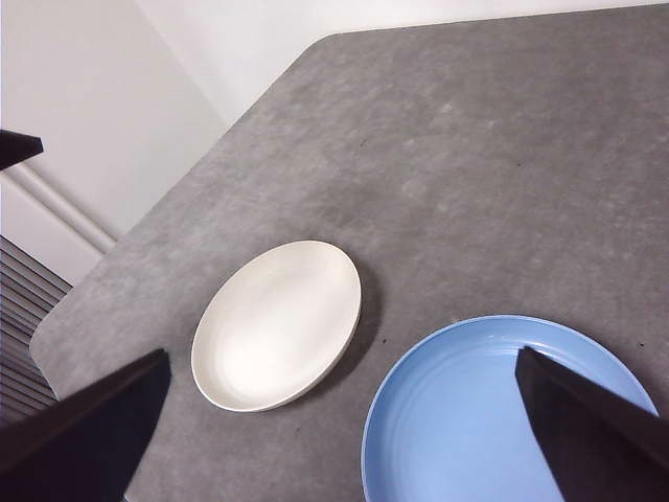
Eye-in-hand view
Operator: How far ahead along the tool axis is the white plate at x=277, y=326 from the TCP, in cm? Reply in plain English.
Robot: Ignoring sideways offset, the white plate at x=277, y=326 is ahead of the fingertips along the approach axis by 33 cm.
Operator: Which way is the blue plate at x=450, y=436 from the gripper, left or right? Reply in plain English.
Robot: For alignment with the blue plate at x=450, y=436, the direction of travel is right.
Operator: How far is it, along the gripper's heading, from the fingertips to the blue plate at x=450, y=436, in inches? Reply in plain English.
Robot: Counting only the direction the gripper points, the blue plate at x=450, y=436 is ahead of the jaw tips by 7 in.
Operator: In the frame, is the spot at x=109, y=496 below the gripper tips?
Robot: Yes.
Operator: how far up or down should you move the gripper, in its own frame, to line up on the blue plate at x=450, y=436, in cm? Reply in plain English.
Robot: For the arm to point straight at the blue plate at x=450, y=436, its up/down shift in the end effector's frame is 19 cm down.
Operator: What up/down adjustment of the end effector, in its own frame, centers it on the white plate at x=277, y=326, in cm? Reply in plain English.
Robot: The up/down move of the end effector in its own frame that lines it up with the white plate at x=277, y=326 is 19 cm down.
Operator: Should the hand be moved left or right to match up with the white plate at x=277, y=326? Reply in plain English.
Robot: To center on the white plate at x=277, y=326, the arm must translate left.
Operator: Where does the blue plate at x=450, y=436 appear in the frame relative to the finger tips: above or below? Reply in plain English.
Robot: In the frame, the blue plate at x=450, y=436 is below the finger tips.
